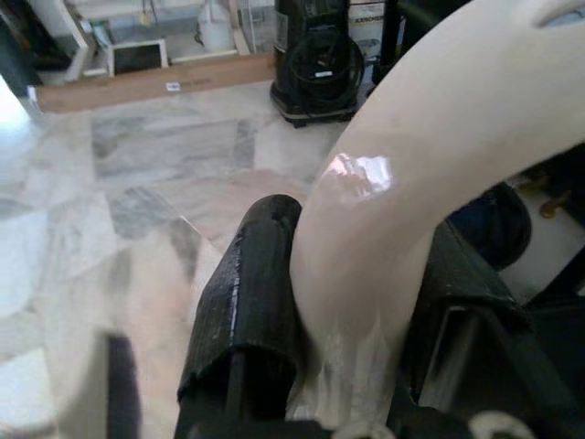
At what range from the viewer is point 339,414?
6.7 cm

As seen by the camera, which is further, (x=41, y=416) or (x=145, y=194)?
(x=145, y=194)

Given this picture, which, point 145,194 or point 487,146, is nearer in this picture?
point 487,146

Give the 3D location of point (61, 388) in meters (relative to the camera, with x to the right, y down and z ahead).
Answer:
(-0.482, 0.363, 0.773)

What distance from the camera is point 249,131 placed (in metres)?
1.30

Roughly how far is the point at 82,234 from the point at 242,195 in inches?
18.13

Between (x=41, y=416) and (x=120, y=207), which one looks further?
(x=120, y=207)

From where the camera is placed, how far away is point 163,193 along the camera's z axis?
112.5 centimetres

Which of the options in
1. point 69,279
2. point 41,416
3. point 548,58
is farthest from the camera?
point 69,279

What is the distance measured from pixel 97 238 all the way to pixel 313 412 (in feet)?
3.61

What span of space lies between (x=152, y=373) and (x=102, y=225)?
1.563 ft

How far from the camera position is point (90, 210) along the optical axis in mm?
1093

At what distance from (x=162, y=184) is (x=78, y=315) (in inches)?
17.63

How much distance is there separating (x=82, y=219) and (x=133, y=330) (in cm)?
42.1

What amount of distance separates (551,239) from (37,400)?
1229mm

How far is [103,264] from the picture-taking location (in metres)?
0.96

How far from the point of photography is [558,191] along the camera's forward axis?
0.97 metres

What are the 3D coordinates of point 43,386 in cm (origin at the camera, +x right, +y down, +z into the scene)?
(-52.3, 36.1, 77.7)

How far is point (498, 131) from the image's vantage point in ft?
0.20

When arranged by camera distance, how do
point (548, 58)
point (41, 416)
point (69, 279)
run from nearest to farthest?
1. point (548, 58)
2. point (41, 416)
3. point (69, 279)

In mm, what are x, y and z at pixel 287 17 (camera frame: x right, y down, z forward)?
(-15, -599, 1122)

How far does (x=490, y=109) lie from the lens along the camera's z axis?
61 mm

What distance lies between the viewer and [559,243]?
2.999 feet
